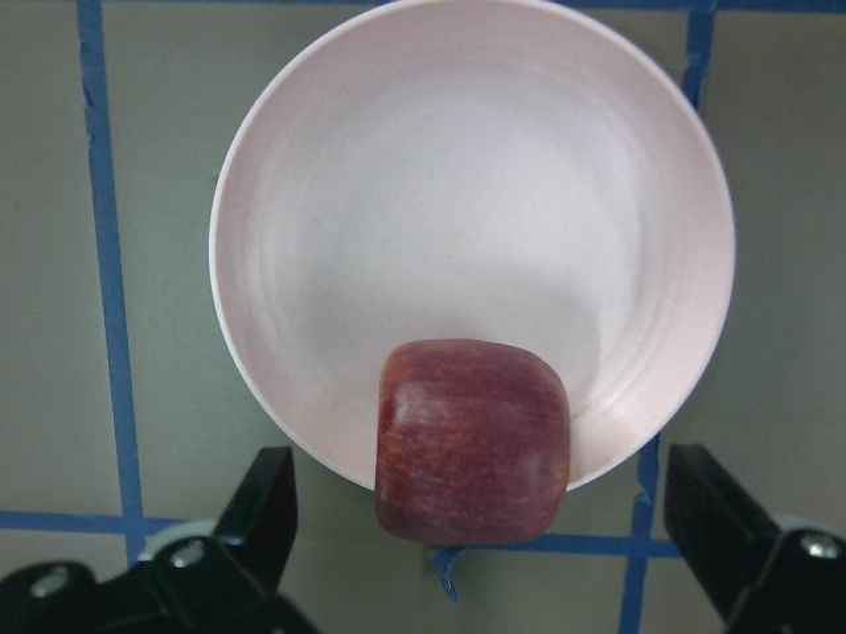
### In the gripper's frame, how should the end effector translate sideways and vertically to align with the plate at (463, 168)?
left by 0.1 inches, up by 3.0 inches

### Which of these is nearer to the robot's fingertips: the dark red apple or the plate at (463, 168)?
dark red apple

